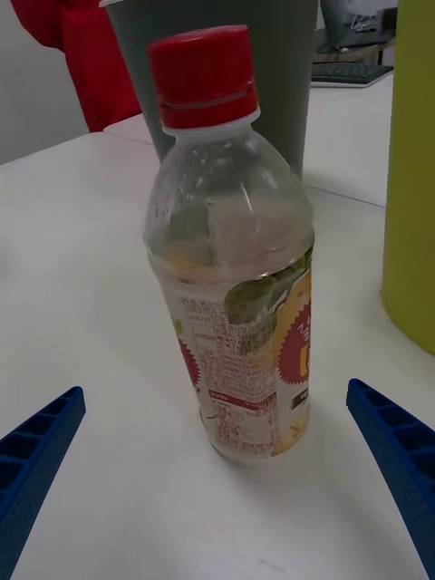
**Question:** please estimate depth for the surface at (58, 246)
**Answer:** About 46 centimeters from the camera.

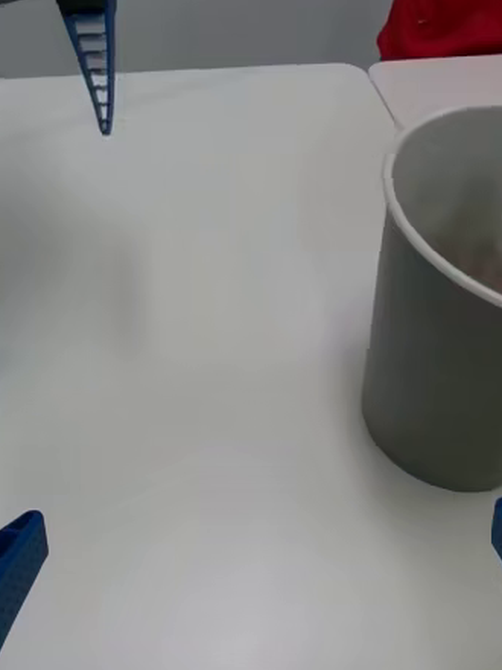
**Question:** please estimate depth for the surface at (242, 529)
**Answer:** About 45 centimeters from the camera.

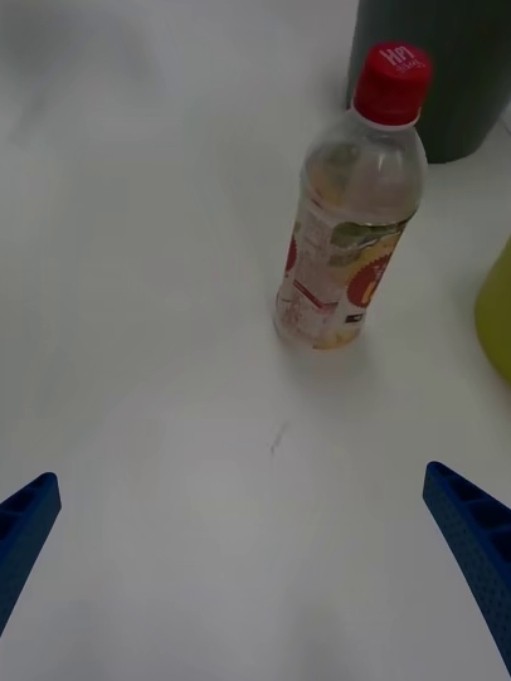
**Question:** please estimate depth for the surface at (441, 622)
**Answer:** About 29 centimeters from the camera.

